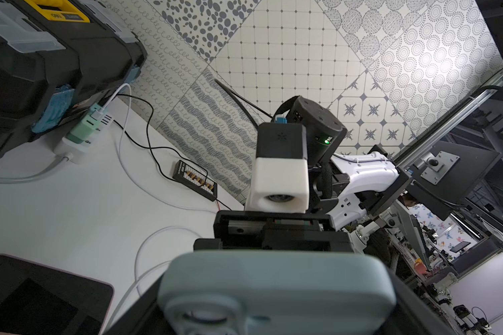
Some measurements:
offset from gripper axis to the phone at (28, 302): 29.3 centimeters left, then 18.8 centimeters down
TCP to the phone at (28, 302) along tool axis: 9.4 centimeters
